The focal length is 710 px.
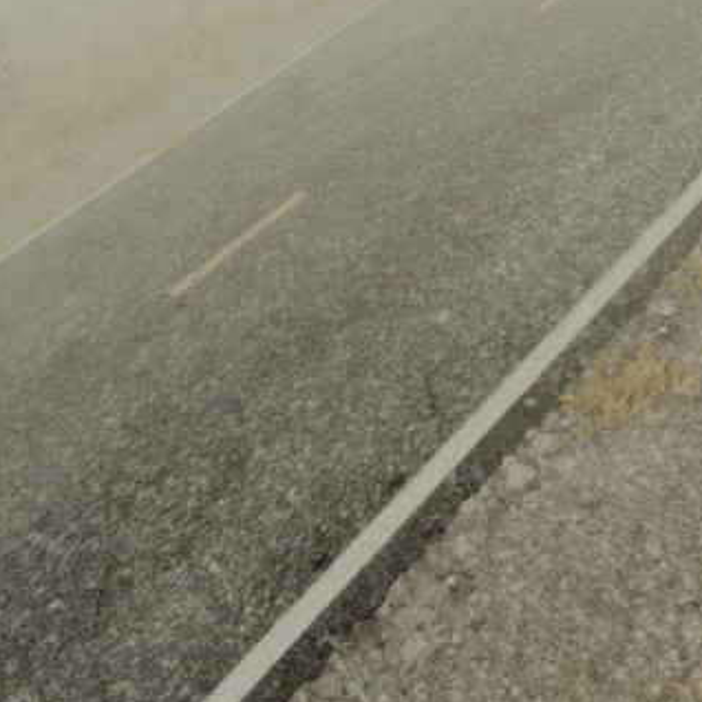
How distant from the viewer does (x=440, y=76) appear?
8.56m

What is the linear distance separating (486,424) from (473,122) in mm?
4065

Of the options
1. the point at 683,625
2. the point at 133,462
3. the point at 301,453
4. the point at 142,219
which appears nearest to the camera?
the point at 683,625

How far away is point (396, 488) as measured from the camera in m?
4.48

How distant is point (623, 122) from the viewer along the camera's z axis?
6.54 m

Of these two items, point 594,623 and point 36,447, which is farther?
point 36,447

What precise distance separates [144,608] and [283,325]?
2517 millimetres

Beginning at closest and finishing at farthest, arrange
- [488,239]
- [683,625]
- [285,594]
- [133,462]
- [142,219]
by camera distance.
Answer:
[683,625] → [285,594] → [133,462] → [488,239] → [142,219]

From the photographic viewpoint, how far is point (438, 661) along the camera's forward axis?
3.73m

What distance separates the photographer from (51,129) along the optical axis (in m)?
12.4

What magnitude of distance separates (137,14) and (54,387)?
13.0 m

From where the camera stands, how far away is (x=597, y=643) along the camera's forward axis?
11.4ft

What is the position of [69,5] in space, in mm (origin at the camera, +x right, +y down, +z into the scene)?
(-7047, -8738, 19433)

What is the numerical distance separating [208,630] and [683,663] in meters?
2.66

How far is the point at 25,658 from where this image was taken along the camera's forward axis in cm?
451

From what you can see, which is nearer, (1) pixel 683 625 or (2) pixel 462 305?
(1) pixel 683 625

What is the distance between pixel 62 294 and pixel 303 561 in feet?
16.0

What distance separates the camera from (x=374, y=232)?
6.59m

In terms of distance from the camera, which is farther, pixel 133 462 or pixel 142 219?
pixel 142 219

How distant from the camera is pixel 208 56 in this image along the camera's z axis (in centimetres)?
1239

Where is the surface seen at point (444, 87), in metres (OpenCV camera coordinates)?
(1.12, -3.02, 8.29)

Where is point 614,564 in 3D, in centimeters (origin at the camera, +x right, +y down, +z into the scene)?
(148, 119, 375)

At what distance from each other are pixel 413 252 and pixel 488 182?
109 centimetres
